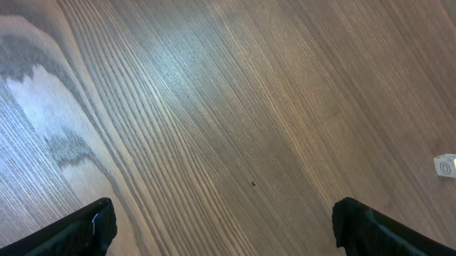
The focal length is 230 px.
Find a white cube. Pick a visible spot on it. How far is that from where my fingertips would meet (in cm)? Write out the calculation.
Where the fingertips would meet: at (225, 209), depth: about 9.5 cm
White cube: at (444, 161), depth: about 36.4 cm
Ahead = object depth - fingertip depth = 36.4 - 9.5 = 26.9 cm
Right of the fingertips: about 34.4 cm
Down from the fingertips: about 1.9 cm
Total distance = sqrt(ahead^2 + right^2 + down^2) = sqrt(26.9^2 + 34.4^2 + 1.9^2) = 43.7 cm
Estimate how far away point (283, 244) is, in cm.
32.3
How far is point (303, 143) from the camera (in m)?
0.339
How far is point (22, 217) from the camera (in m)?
0.274
